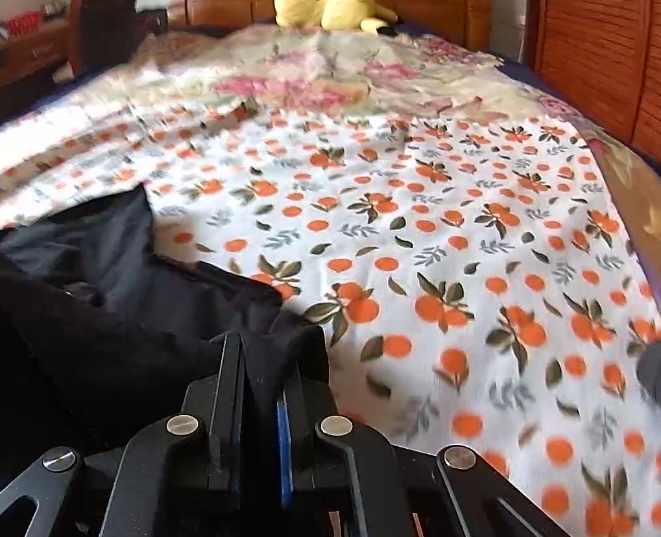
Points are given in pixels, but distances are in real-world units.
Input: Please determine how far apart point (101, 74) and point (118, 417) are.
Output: 126.3cm.
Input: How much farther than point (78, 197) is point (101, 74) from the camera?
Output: 59.0cm.
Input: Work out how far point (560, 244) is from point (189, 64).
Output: 116.1cm.
